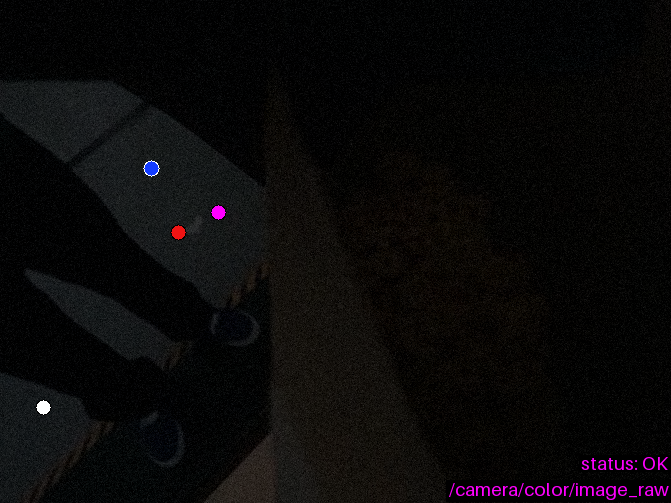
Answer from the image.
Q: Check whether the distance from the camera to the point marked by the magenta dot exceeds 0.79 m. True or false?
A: True.
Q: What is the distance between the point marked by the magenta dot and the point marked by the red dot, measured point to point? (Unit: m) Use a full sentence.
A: The point marked by the red dot lies at a distance from the point marked by the magenta dot of about 0.15 m.
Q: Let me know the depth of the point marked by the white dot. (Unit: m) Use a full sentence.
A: The point marked by the white dot lies at roughly 1.46 m from the camera.
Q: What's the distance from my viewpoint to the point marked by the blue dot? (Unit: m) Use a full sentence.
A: The depth of the point marked by the blue dot is 1.64 m.
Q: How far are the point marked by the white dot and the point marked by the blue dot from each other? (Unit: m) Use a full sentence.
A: The estimated distance from the point marked by the blue dot to the point marked by the white dot is 0.88 m.
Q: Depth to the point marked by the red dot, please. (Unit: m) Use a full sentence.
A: The z-distance from the camera to the point marked by the red dot is 1.54 m.
